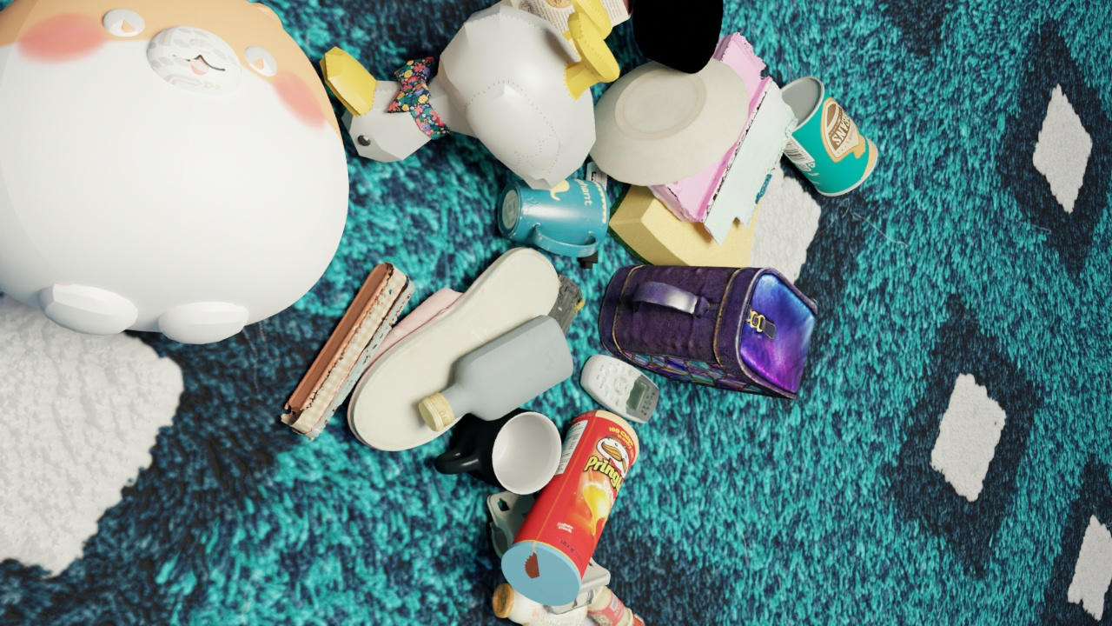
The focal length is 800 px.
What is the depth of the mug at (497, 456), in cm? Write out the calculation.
Edge pixels: (434, 459), (560, 459)
Actual size across the line of sight ≈ 13.1 cm
Size in the image = 560 − 434 = 126 px
Depth = focal length × actual size / size in the image = 800 × 13.1 / 126 = 83.2 cm
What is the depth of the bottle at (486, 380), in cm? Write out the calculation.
Edge pixels: (422, 418), (566, 339)
Actual size across the line of sight ≈ 16.5 cm
Size in the image = √((566 − 422)² + (418 − 339)²) = 164 px
Depth = focal length × actual size / size in the image = 800 × 16.5 / 164 = 80.5 cm
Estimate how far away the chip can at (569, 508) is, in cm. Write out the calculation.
Edge pixels: (617, 415), (525, 597)
Actual size across the line of sight ≈ 21.7 cm
Size in the image = √((617 − 525)² + (597 − 415)²) = 204 px
Depth = focal length × actual size / size in the image = 800 × 21.7 / 204 = 85.1 cm
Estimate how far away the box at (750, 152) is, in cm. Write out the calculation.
Edge pixels: (759, 57), (681, 220)
Actual size across the line of sight ≈ 21.7 cm
Size in the image = √((759 − 681)² + (220 − 57)²) = 181 px
Depth = focal length × actual size / size in the image = 800 × 21.7 / 181 = 95.9 cm
